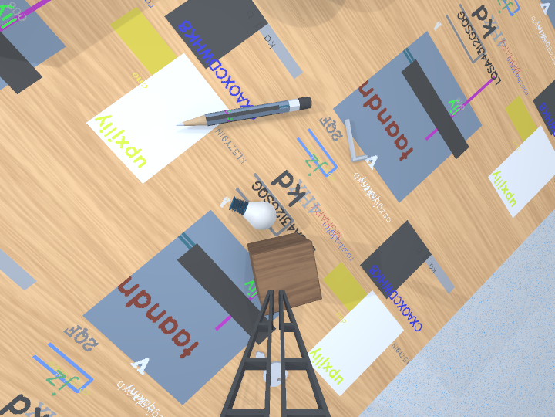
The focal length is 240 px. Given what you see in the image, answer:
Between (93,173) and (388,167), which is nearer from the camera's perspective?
(93,173)

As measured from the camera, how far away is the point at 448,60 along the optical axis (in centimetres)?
27.3

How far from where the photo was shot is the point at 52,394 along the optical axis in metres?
0.210

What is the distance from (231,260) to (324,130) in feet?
0.526

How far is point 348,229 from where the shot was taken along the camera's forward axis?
10.21 inches

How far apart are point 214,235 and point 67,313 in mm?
139

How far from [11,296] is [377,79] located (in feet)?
1.280

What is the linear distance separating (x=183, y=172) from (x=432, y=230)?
27.7 centimetres

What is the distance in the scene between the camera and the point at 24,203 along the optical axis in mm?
199

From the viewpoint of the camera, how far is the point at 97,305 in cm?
21.4

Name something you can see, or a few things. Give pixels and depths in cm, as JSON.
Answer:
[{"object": "cube", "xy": [285, 269], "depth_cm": 19.5}, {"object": "bulb", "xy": [255, 212], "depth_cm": 21.4}, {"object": "hex key", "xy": [351, 144], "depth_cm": 25.0}, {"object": "pencil", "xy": [250, 112], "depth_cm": 22.2}]

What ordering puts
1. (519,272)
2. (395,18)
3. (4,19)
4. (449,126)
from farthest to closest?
(519,272) → (449,126) → (395,18) → (4,19)

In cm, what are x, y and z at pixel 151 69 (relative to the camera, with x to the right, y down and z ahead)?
(-11.0, -12.2, 21.2)

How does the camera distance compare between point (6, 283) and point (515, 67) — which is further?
point (515, 67)

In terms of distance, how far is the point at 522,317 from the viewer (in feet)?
4.502

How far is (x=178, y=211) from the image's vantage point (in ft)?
0.733

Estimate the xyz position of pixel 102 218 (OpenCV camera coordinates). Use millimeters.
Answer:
(-152, 9, 211)

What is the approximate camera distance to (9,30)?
7.50 inches
